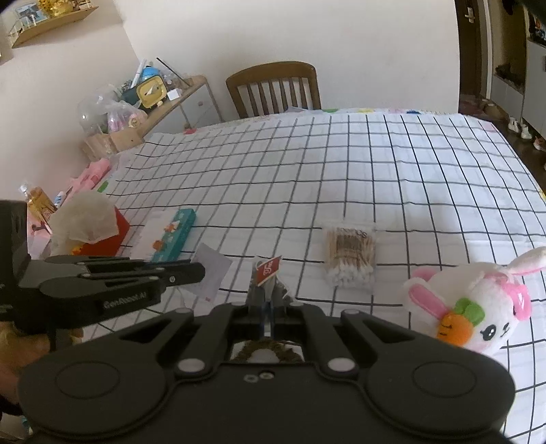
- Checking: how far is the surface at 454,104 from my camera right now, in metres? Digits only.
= 0.907
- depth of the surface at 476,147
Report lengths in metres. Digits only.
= 0.323
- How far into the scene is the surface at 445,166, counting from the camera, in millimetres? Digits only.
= 316
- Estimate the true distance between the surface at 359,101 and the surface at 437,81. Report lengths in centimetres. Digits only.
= 43.7
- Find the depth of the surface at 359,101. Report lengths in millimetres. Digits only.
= 1069
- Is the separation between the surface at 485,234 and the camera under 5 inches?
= No.
